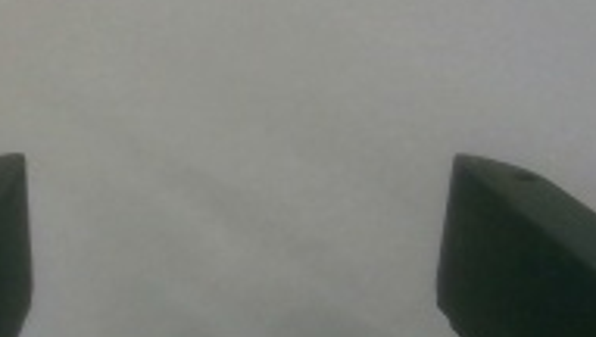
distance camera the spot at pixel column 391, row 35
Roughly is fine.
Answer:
19 cm, roughly.
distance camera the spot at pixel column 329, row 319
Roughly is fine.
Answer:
14 cm, roughly.
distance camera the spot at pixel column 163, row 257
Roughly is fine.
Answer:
15 cm, roughly.
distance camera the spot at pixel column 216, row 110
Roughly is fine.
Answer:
17 cm, roughly.
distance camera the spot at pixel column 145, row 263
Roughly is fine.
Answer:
15 cm, roughly.
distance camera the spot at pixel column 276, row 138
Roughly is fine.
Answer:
17 cm, roughly.
